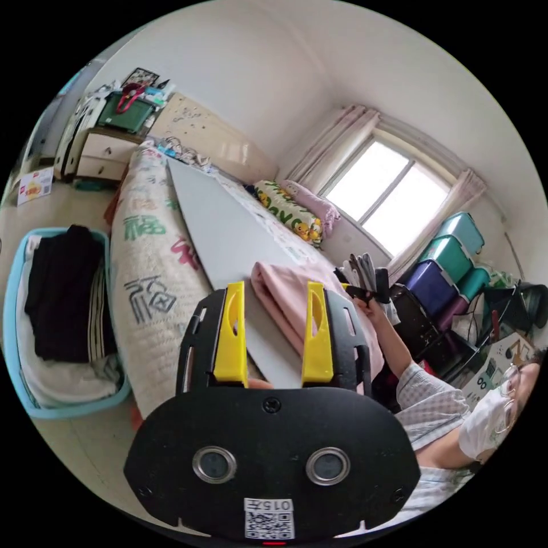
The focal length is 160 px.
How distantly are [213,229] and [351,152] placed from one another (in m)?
3.05

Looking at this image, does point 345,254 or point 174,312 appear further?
point 345,254

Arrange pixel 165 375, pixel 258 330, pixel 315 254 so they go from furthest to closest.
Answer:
1. pixel 315 254
2. pixel 258 330
3. pixel 165 375

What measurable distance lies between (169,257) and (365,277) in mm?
921

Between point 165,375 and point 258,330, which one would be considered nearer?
point 165,375

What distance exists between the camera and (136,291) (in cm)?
19.6

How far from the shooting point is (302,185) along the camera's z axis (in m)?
2.38

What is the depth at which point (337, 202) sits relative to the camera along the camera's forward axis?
245.9 centimetres

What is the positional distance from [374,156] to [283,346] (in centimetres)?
337.8

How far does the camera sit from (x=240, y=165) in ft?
7.04

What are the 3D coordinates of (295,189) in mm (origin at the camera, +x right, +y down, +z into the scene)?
(276, -1240, 2008)

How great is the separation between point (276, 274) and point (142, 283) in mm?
282

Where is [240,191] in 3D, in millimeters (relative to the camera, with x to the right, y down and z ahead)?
(-408, -1027, 1685)

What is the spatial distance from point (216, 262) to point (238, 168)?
2.56 metres

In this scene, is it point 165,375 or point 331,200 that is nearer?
point 165,375

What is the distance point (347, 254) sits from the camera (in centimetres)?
215.6

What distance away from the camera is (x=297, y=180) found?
241.4 centimetres

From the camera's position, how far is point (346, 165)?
2253 mm

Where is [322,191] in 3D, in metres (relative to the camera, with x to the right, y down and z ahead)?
(0.837, -1.552, 2.513)

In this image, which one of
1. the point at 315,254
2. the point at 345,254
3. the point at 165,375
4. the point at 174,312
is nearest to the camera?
the point at 165,375

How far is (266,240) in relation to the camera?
76.1 cm

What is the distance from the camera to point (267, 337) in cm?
27.9

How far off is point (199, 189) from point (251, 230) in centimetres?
40.9
